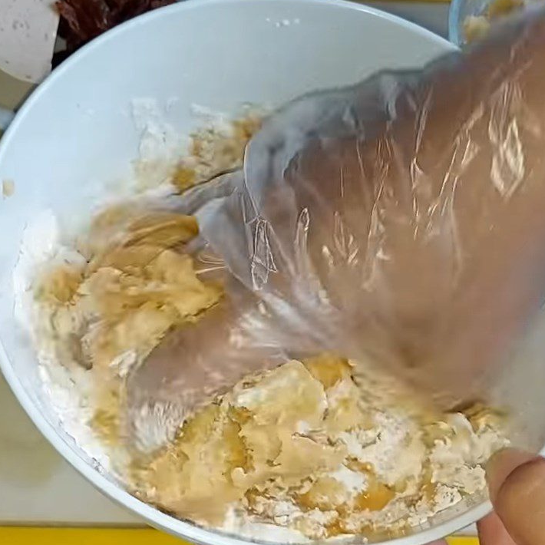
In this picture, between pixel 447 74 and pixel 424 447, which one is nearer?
pixel 447 74

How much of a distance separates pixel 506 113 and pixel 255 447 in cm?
26

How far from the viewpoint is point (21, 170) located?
497 millimetres

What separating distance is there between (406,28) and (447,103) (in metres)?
0.21

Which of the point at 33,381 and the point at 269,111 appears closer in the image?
the point at 33,381

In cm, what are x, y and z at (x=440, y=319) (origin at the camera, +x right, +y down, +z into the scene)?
(8, 2, 38)

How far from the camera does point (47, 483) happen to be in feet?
1.84

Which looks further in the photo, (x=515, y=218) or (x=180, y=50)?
(x=180, y=50)

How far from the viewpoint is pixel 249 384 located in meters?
0.49

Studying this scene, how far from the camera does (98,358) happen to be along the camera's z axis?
19.9 inches

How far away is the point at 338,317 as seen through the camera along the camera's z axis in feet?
1.31

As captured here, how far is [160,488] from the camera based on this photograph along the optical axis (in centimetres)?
48

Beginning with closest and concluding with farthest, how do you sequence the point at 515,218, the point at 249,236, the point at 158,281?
the point at 515,218 → the point at 249,236 → the point at 158,281

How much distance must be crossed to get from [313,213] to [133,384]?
7.6 inches

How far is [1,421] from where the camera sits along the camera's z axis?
0.57 meters

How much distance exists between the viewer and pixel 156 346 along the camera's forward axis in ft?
1.64

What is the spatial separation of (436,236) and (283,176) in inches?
3.6

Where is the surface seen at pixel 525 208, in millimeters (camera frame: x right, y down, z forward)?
(107, -27, 332)

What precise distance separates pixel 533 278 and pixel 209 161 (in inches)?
11.9

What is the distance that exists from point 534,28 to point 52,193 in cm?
34

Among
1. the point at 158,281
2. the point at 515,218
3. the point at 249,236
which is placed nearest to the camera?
the point at 515,218

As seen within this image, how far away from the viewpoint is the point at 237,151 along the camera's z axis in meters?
0.60

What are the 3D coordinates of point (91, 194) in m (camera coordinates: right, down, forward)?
(-0.13, -0.06, 0.57)
